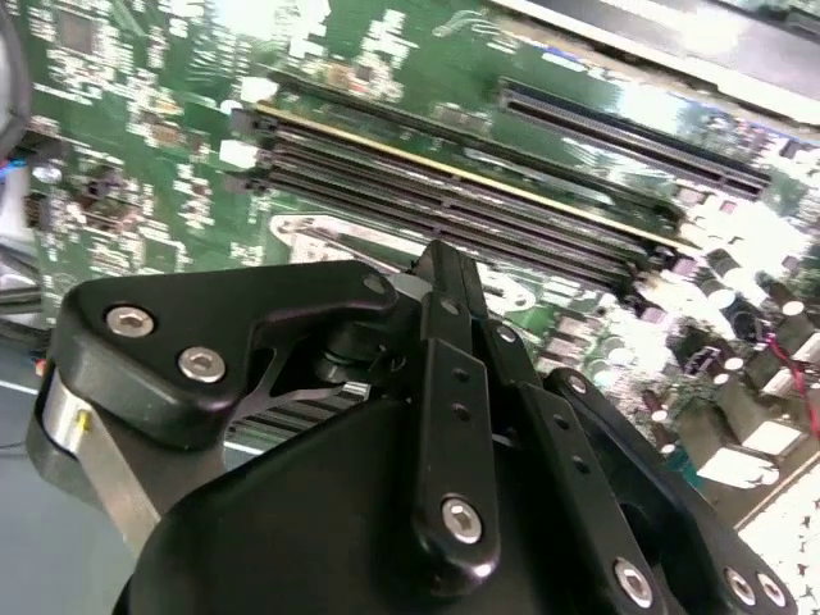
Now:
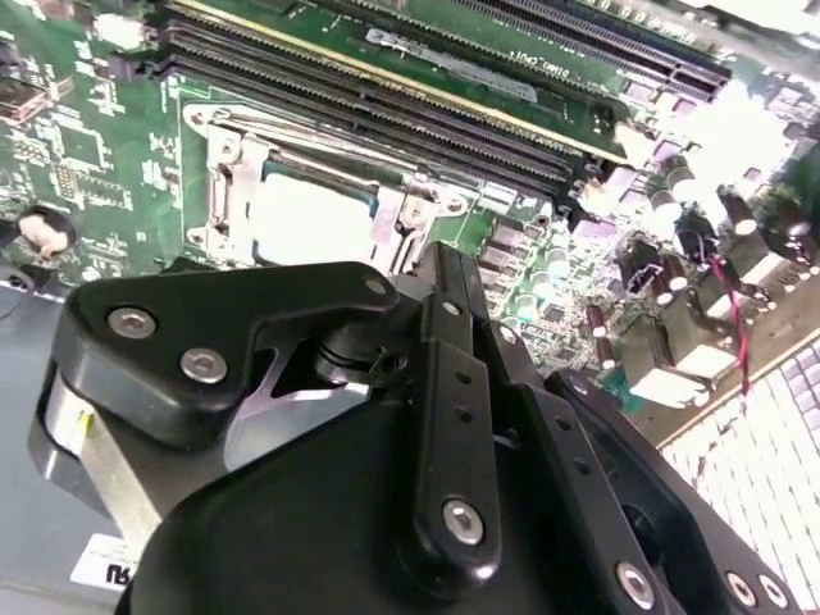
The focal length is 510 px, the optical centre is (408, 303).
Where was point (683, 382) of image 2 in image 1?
[749, 460]
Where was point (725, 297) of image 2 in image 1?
[783, 373]
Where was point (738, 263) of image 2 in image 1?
[783, 342]
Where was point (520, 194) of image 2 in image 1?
[582, 287]
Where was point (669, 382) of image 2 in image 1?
[735, 461]
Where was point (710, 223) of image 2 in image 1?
[755, 306]
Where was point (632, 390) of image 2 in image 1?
[699, 472]
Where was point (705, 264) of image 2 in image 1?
[761, 343]
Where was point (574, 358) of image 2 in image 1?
hidden
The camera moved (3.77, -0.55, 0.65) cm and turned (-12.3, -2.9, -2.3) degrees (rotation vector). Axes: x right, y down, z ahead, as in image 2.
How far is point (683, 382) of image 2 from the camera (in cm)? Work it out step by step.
Match in image 1: (749, 460)
Lens distortion: small
Corrected for the turn = (749, 460) rotated by (12.3, 2.9, 2.3) degrees = (767, 363)
Disparity in x = 767 − 683 = 84 px
Pixels from centre = 767 − 408 = 359 px
Depth = (focal length × move right − pixels from centre × move ahead) / disparity = (510 × 3.77 − 359 × 0.65) / 84 = (1922.7 − 233.35) / 84 = 1689.35 / 84 = 20.1 cm
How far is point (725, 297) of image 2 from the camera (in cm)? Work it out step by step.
Match in image 1: (783, 373)
Lens distortion: small
Corrected for the turn = (783, 373) rotated by (12.3, 2.9, 2.3) degrees = (819, 280)
Disparity in x = 819 − 725 = 94 px
Pixels from centre = 819 − 408 = 411 px
Depth = (focal length × move right − pixels from centre × move ahead) / disparity = (510 × 3.77 − 411 × 0.65) / 94 = (1922.7 − 267.15) / 94 = 1655.55 / 94 = 17.6 cm
